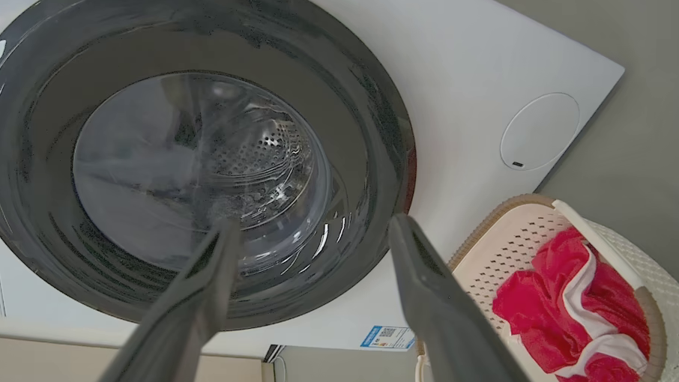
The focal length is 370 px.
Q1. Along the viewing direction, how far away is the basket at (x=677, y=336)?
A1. 11.9 in or so.

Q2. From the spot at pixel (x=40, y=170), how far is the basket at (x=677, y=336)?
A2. About 24.7 in, straight-line.

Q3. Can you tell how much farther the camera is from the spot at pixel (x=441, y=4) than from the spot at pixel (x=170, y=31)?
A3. About 3.0 in.

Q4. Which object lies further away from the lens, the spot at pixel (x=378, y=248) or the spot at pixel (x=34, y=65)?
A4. The spot at pixel (x=378, y=248) is farther.

